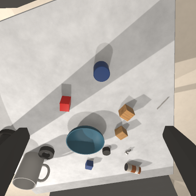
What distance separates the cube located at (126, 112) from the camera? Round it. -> About 17 inches
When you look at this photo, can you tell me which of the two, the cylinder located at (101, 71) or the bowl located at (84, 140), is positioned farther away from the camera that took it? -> The bowl
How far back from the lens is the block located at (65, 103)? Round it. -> About 16 inches
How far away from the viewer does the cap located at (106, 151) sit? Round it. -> About 22 inches
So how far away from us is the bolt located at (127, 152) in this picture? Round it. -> About 22 inches
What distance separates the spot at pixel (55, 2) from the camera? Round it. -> About 13 inches
